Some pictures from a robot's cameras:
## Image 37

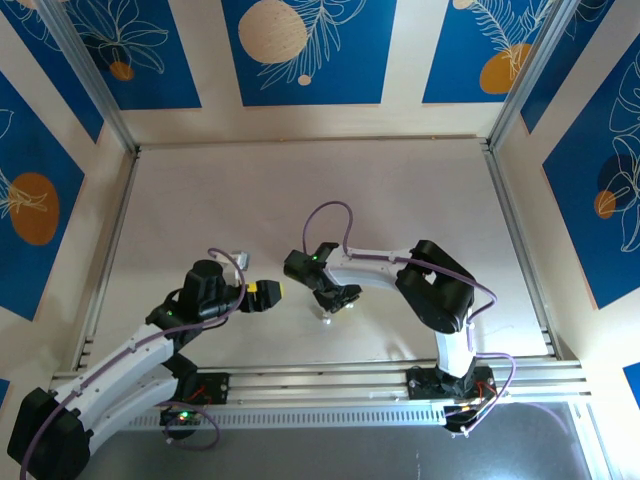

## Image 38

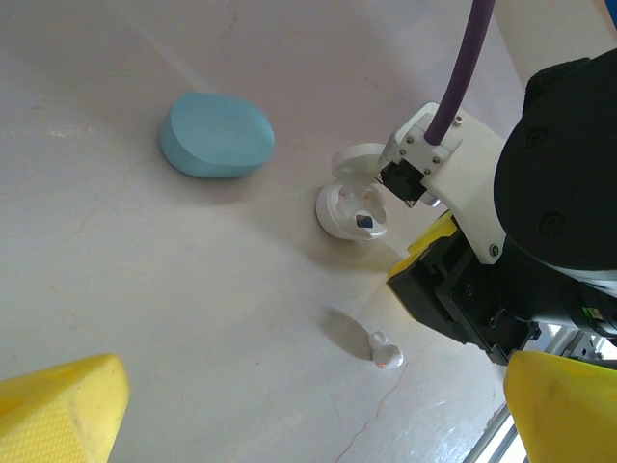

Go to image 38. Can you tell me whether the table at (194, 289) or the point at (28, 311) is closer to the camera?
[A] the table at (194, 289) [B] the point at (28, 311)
B
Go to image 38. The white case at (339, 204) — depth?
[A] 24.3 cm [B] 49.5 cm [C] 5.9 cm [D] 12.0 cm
A
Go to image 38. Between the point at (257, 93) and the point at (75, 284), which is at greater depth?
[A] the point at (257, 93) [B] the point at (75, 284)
A
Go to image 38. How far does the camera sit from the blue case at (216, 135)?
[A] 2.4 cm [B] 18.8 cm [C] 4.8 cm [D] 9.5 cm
B
